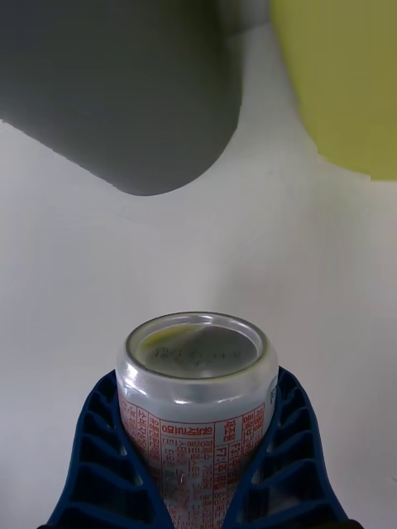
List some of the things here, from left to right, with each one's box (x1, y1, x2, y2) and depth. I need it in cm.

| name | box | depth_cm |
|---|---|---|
| dark gray container | [0, 0, 241, 195] | 19.0 |
| yellow container | [271, 0, 397, 179] | 14.2 |

